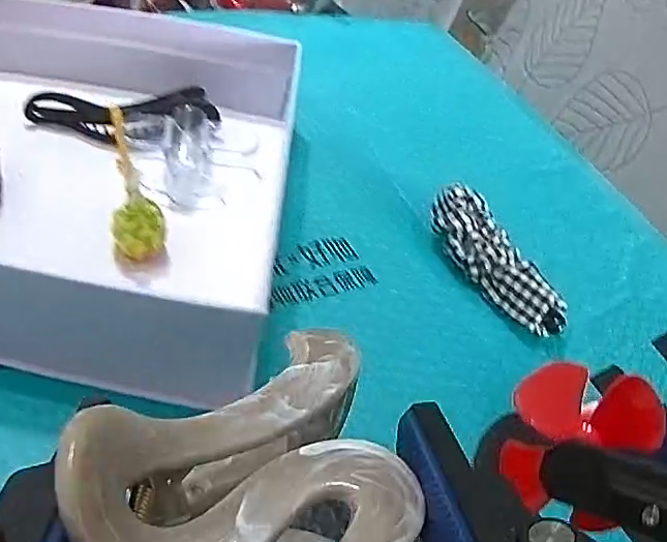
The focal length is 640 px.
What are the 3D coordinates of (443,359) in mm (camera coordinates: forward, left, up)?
(286, -51, -40)

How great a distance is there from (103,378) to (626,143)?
508 millimetres

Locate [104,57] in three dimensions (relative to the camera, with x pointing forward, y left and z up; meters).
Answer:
(0.360, 0.140, 0.133)

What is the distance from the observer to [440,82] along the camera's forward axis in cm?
47.5

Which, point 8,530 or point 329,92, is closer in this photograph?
point 8,530

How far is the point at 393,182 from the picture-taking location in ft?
1.244

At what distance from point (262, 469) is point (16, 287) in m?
0.133

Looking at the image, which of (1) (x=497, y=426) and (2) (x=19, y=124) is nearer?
(1) (x=497, y=426)

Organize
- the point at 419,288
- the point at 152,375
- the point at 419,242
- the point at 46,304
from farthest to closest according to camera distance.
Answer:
the point at 419,242, the point at 419,288, the point at 152,375, the point at 46,304

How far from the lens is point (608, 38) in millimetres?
551

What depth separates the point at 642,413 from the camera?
0.165 m

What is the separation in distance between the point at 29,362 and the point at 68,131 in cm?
16.5

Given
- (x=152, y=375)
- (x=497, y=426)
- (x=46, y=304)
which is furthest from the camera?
(x=497, y=426)

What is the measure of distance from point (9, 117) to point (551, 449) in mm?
329

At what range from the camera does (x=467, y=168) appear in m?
0.409

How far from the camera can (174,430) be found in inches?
4.05

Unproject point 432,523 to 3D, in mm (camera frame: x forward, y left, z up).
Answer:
(97, -17, -41)

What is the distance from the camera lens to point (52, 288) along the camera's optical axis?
0.195 m

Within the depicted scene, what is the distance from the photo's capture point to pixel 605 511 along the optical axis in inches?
5.87

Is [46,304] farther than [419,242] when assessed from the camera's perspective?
No

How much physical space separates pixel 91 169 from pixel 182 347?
15.1cm

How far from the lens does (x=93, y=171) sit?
31.5 centimetres

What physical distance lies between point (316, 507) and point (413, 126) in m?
0.353
